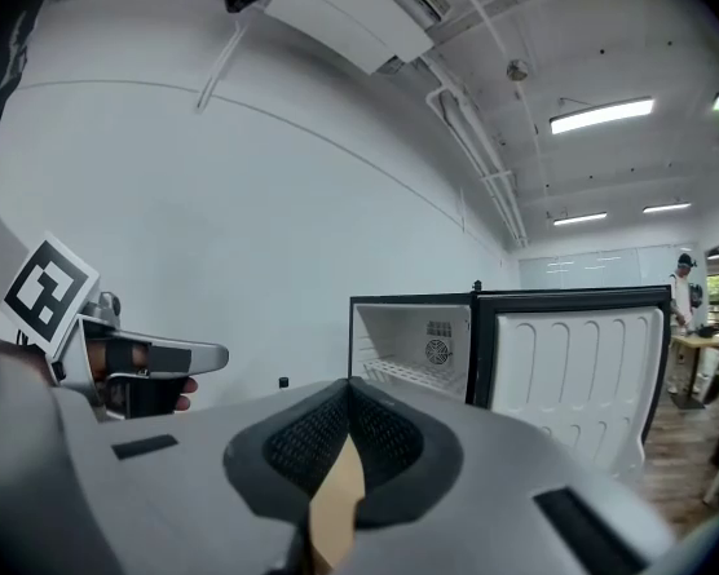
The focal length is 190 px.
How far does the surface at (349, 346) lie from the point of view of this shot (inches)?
23.5 inches
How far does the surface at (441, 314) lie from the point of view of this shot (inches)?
22.5 inches
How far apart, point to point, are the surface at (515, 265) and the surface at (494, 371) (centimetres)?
491.0 centimetres
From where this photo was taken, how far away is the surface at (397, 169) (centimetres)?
126.1 centimetres
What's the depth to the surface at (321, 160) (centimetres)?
85.8 centimetres
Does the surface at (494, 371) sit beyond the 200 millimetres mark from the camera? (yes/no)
Yes
